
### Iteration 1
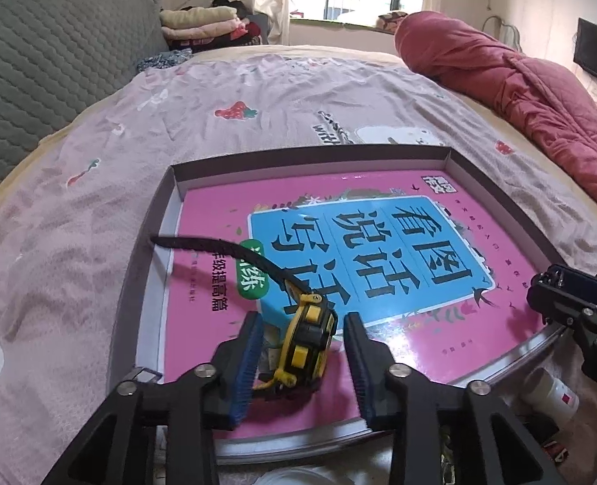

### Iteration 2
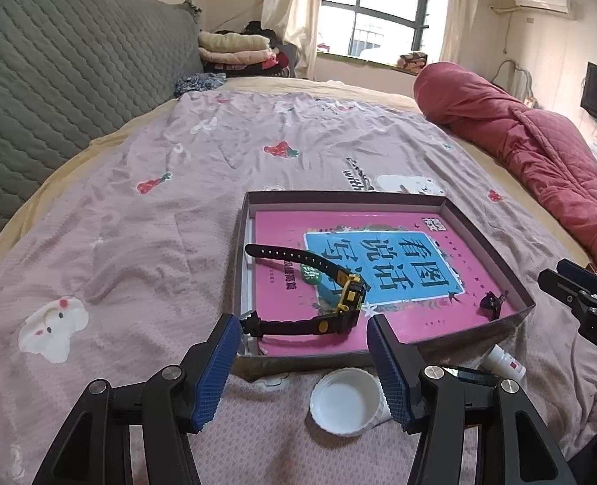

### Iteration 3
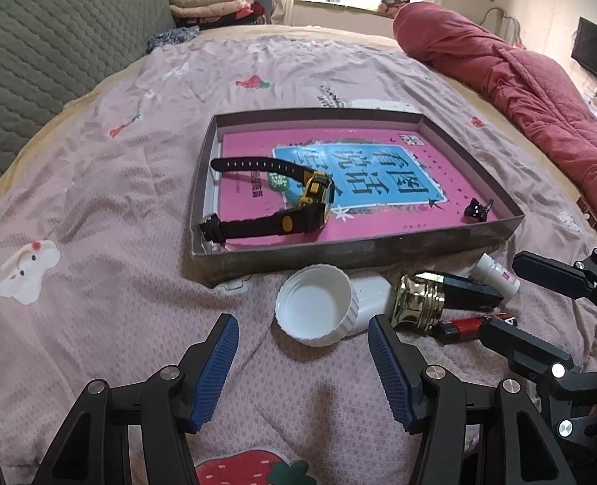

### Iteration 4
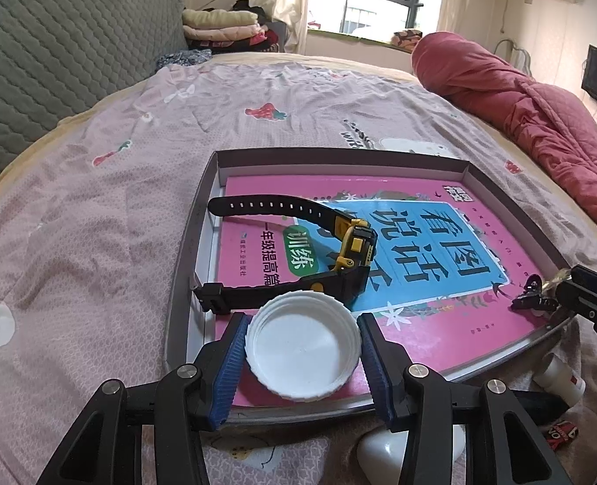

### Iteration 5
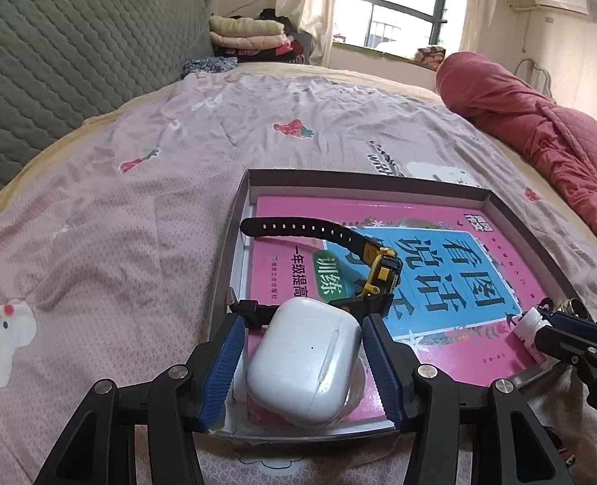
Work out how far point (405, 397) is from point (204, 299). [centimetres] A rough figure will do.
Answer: 14 centimetres.
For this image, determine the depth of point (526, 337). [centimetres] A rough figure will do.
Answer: 13 centimetres.
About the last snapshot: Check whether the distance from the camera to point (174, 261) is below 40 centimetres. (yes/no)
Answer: Yes.
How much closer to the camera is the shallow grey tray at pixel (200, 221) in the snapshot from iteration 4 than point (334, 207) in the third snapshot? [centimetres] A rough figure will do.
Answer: 6 centimetres.
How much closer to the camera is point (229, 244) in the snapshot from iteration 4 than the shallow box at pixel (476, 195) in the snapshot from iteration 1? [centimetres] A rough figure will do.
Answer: 5 centimetres.
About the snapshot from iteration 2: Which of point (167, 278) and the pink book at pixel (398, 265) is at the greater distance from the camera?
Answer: The pink book at pixel (398, 265).
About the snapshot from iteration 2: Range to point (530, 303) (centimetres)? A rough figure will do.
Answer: 21 centimetres.
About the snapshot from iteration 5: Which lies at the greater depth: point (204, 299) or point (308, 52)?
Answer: Point (308, 52).
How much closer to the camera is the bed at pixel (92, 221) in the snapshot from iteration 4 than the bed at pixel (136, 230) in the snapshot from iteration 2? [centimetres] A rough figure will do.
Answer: 11 centimetres.
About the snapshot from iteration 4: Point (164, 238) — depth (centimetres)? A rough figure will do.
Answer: 19 centimetres.
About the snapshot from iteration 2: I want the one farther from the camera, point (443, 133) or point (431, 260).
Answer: Point (443, 133).
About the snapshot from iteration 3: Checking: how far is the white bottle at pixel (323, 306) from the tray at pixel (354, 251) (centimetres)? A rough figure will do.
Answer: 5 centimetres.
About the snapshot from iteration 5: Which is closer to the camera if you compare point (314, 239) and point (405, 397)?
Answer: Point (405, 397).
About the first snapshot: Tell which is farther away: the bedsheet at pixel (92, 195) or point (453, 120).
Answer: Point (453, 120).
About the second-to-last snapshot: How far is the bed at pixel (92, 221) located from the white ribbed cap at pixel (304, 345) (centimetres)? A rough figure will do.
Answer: 20 centimetres.
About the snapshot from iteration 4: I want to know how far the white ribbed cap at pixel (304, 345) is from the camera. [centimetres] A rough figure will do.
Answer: 11 centimetres.
